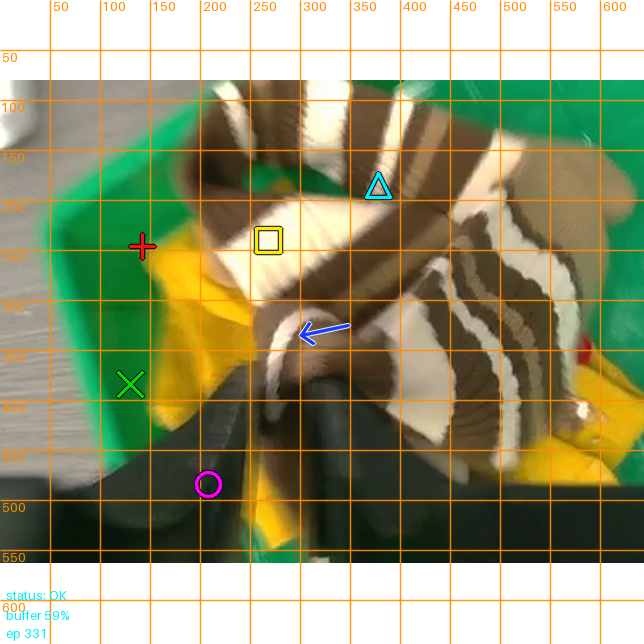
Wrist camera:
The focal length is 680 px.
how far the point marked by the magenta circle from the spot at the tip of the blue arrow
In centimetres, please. 6.2 centimetres
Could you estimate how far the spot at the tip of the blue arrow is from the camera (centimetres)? 14.2 centimetres
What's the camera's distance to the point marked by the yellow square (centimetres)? 23.3 centimetres
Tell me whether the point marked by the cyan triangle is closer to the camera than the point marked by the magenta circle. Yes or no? no
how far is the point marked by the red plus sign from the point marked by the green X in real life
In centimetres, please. 7.2 centimetres
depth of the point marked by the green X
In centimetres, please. 28.8 centimetres
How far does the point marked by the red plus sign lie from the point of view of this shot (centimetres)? 32.2 centimetres
